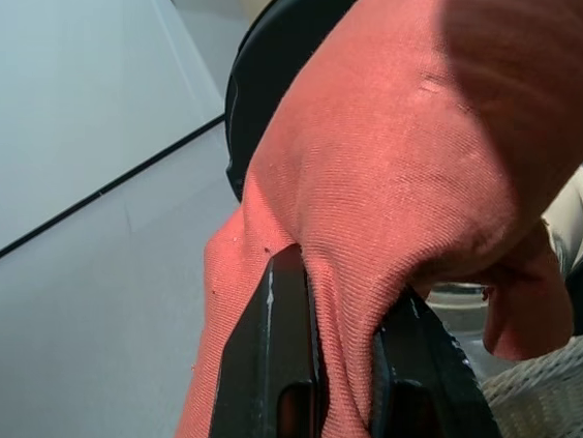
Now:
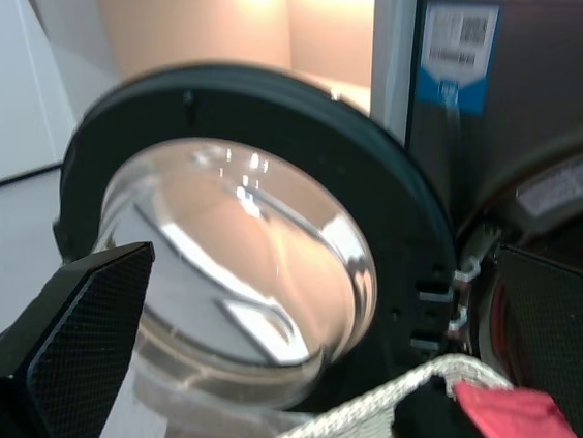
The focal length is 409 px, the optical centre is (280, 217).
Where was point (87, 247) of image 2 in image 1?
hidden
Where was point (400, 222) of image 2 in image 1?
out of view
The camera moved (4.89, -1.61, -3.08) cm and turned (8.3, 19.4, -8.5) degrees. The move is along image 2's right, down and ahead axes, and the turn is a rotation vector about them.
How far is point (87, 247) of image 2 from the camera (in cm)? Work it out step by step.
In image 1: hidden, so can't triangulate
Depth by eye ≈ 39.6 cm
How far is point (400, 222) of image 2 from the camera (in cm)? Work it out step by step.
In image 1: out of view, so can't triangulate
Depth by eye ≈ 31.0 cm
